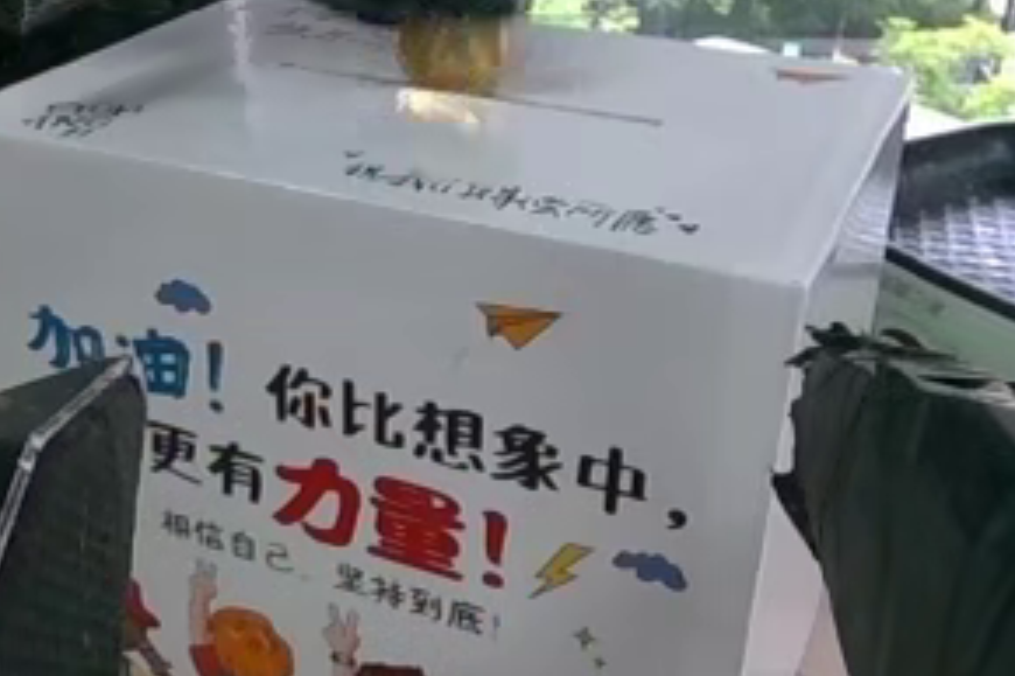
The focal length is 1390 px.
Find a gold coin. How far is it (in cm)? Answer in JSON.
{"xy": [453, 47], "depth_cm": 28.1}
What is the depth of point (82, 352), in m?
0.27
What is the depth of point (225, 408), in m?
0.26
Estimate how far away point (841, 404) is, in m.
0.10
